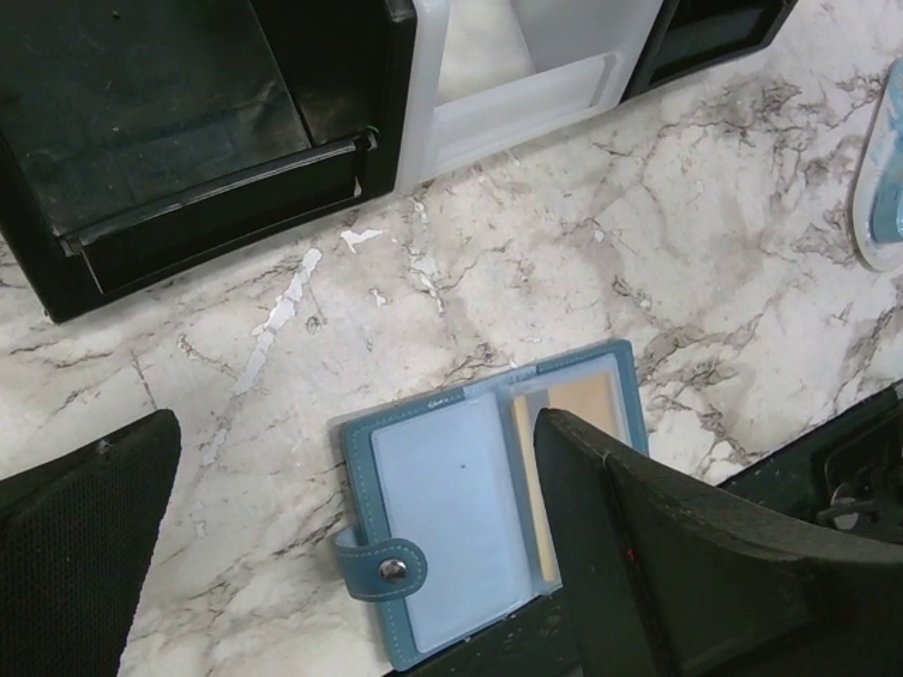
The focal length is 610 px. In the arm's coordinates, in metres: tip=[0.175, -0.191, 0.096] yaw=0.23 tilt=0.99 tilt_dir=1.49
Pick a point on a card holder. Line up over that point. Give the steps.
Card holder: pixel (445, 556)
Spot straight below the gripper: (264, 405)
Gap right in the picture: about 0.074 m
Gap up in the picture: about -0.064 m
Picture right, in the arm's axes = (cos(yaw), sin(yaw)) = (cos(0.23), sin(0.23)) = (0.974, 0.228)
Picture up, in the arm's axes = (-sin(yaw), cos(yaw)) = (-0.228, 0.974)
Move = gap right * picture right + gap up * picture up = 0.074 * (0.974, 0.228) + (-0.064) * (-0.228, 0.974) = (0.087, -0.045) m
Goal = tip + move = (0.175, -0.191) + (0.087, -0.045) = (0.262, -0.236) m
Length of the move = sqrt(0.087^2 + (-0.045)^2) = 0.098 m
Lined up before moving (within 0.02 m)? 0.098 >= 0.02, so no
